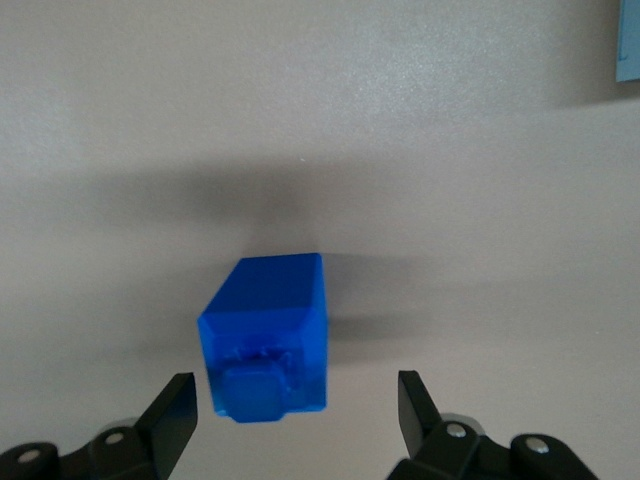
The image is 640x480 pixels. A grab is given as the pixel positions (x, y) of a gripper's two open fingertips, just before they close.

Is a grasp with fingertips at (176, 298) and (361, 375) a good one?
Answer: Yes

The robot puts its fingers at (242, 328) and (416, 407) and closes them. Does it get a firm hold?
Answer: No

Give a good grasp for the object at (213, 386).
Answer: [[188, 341], [351, 335]]

